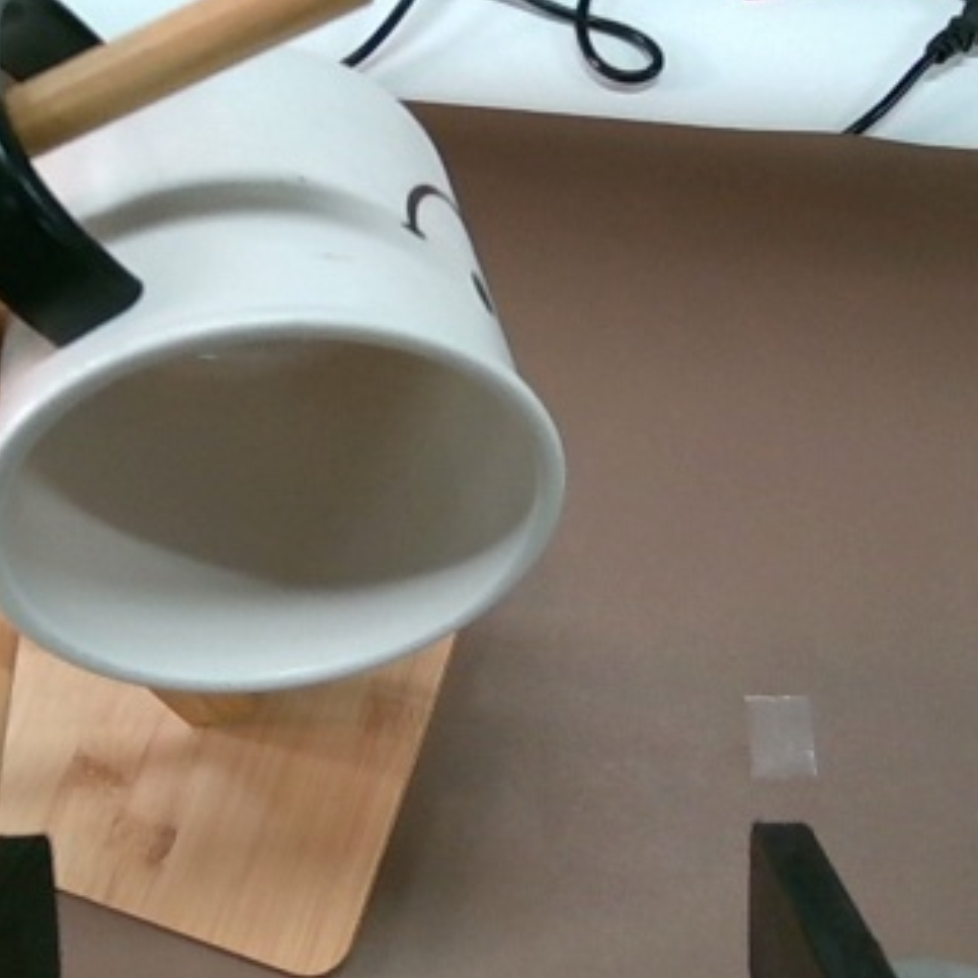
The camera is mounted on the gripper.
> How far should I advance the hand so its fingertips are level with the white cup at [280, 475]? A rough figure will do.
0.08 m.
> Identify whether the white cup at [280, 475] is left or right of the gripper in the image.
Left.
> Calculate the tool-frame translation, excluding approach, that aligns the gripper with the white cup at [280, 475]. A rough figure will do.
0.03 m left and 0.04 m up.
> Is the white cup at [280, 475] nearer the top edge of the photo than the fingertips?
Yes.
